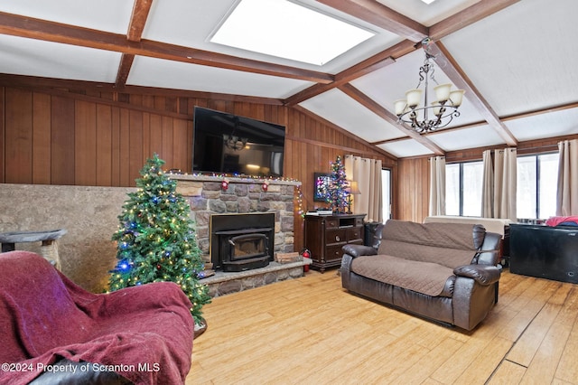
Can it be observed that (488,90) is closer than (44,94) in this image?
No

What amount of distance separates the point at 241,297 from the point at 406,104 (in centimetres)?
299

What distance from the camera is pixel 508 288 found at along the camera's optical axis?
3.83m

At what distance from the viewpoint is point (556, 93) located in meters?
3.83

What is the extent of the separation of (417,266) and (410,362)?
1186 millimetres

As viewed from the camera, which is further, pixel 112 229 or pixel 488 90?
pixel 488 90

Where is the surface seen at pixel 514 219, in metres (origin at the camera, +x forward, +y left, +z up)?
(5.44, -4.40, -0.52)

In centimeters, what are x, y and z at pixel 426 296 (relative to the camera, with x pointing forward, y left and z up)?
(277, -137, -103)

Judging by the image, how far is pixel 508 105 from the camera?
4301mm

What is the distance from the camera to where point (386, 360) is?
2117 millimetres

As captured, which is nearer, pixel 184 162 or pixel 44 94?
pixel 44 94

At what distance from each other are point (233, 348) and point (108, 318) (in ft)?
3.29

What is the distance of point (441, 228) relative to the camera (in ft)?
11.1

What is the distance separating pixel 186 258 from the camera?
265cm

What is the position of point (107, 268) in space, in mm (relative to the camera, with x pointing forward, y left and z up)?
(3223, 2092, -882)

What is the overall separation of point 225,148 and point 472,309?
339 centimetres

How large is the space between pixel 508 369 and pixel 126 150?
14.0 feet

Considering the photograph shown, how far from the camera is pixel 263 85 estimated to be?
4047mm

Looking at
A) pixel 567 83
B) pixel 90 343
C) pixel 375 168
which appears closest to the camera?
pixel 90 343

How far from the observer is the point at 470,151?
248 inches

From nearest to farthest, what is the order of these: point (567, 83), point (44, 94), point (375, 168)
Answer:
point (44, 94) → point (567, 83) → point (375, 168)

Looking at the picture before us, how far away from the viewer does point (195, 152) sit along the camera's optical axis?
3740 millimetres

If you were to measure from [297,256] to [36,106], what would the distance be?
12.2ft
